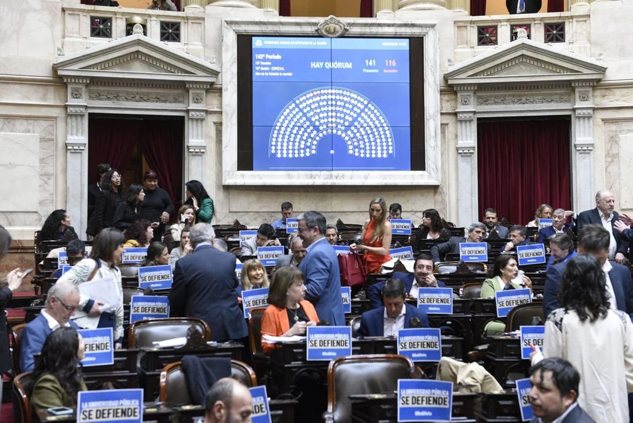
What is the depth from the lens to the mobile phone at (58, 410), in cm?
487.9
